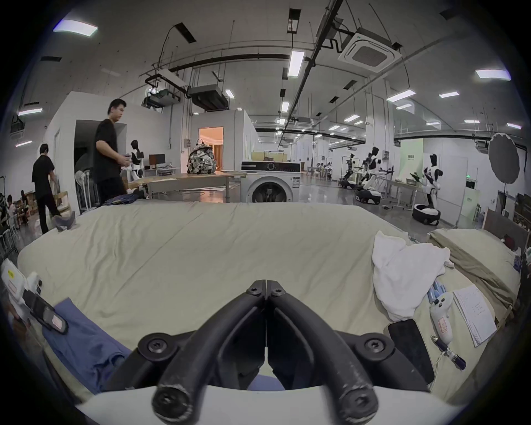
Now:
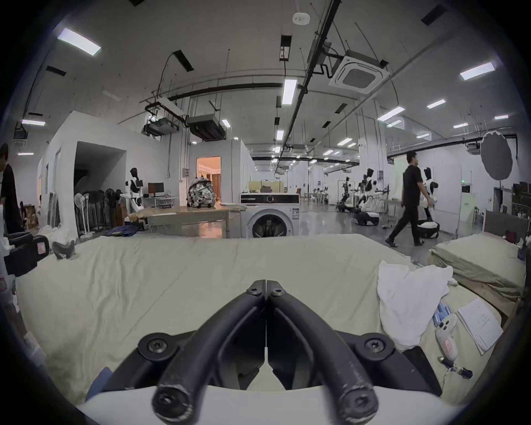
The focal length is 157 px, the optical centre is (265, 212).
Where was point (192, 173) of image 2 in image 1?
[193, 143]
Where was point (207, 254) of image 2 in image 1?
[204, 216]
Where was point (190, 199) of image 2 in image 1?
[191, 166]
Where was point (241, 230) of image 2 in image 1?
[241, 197]
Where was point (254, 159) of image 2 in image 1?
[258, 130]
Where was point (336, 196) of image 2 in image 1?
[339, 172]
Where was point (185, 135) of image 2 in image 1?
[187, 105]
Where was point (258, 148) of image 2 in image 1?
[262, 119]
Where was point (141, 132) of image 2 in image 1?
[142, 105]
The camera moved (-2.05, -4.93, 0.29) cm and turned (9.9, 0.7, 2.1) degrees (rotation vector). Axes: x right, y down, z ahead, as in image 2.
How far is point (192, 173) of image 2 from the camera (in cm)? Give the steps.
Match in image 1: (193, 143)
Lens distortion: too large to triangulate
Depth ≈ 631.0 cm
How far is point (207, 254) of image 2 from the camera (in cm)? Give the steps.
Match in image 1: (204, 216)
Lens distortion: small
With the camera's turn undone = (204, 216) rotated by (-9.9, -0.7, -2.1) degrees = (201, 246)
Disparity in y = 246 − 254 = -8 px, too small to triangulate
Depth ≈ 72.3 cm
